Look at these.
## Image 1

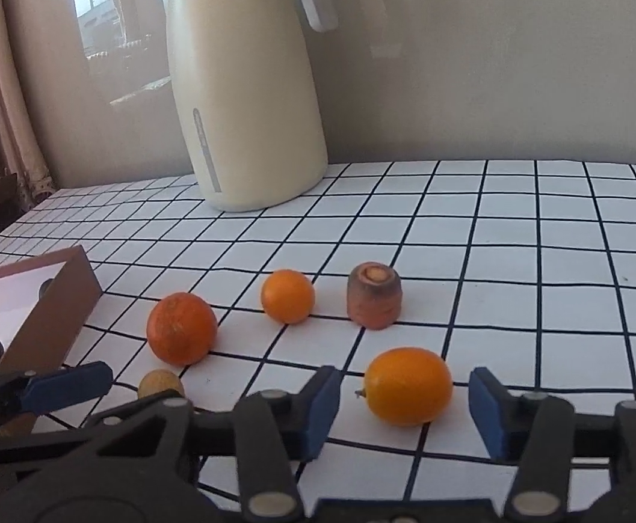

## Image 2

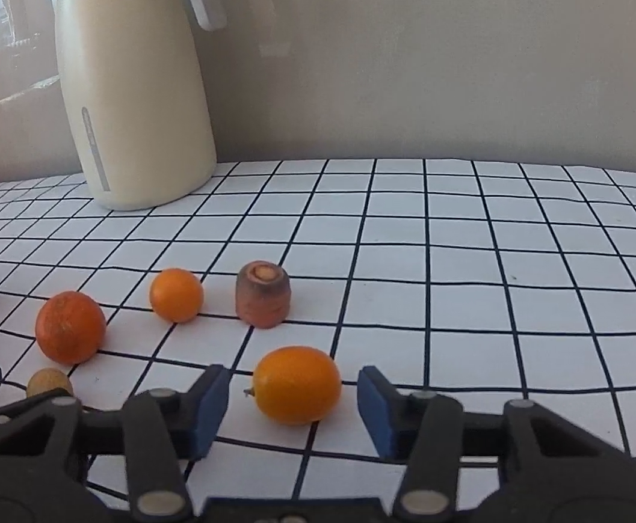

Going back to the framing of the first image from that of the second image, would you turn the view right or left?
left
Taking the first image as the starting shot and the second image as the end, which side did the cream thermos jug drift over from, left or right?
right
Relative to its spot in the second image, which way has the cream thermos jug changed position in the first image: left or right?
right
